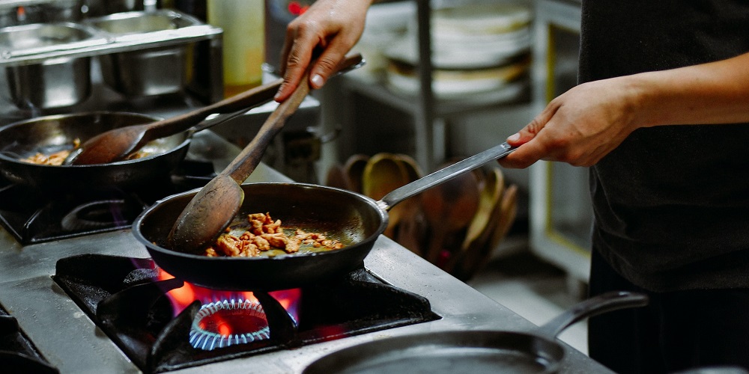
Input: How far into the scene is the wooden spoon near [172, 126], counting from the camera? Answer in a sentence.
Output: It's roughly 1.59 m from the lens.
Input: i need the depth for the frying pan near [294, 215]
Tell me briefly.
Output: Approximately 1.46 m.
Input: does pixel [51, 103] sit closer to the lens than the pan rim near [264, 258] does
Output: Nope
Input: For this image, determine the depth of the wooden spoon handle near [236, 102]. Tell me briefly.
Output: Depth: 1.61 m.
